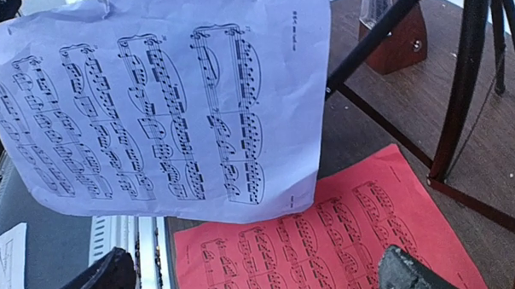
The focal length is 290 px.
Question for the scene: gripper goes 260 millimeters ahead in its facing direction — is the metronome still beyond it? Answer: Yep
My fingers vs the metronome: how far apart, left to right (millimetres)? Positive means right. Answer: 240
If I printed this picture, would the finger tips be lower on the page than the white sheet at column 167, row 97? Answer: Yep
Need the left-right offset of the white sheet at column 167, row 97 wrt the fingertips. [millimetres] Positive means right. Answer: -54
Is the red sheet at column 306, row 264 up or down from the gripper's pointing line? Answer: down
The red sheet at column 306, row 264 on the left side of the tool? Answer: Nope
